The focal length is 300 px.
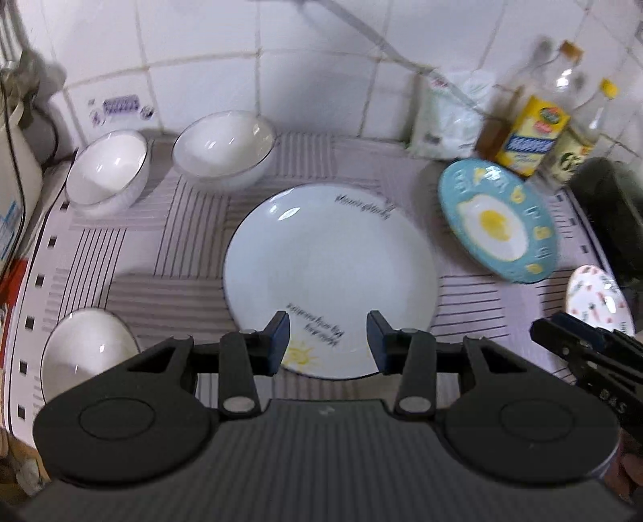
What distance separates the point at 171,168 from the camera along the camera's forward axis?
35.4 cm

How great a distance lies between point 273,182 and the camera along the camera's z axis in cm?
35.6

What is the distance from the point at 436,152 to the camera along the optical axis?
0.39m

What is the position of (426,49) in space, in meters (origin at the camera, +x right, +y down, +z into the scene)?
(0.132, -0.259, 0.310)

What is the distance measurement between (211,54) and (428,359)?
1.279 feet

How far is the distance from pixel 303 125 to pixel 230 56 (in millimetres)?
148

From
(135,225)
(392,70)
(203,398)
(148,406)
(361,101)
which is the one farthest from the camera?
(361,101)

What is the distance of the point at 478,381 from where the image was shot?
6.5 cm

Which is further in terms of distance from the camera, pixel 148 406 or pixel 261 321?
pixel 261 321

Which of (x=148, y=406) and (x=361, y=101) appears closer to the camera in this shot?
(x=148, y=406)

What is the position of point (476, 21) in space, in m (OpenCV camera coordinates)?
(0.195, -0.295, 0.266)

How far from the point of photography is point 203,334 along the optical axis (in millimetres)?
249

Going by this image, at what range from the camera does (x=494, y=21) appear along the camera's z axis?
10.26 inches

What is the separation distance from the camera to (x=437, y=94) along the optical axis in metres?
0.33

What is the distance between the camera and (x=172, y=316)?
25.4 cm

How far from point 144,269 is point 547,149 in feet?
1.84

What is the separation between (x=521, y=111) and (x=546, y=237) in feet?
0.60

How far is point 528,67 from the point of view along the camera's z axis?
1.026 ft

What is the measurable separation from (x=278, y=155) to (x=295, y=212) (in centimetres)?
12.3

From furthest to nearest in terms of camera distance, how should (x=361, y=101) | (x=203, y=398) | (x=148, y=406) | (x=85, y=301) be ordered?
(x=361, y=101), (x=85, y=301), (x=203, y=398), (x=148, y=406)

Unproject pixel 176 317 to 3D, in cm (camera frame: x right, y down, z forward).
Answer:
(-14.0, 6.5, 25.4)

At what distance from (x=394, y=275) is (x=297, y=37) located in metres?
0.30
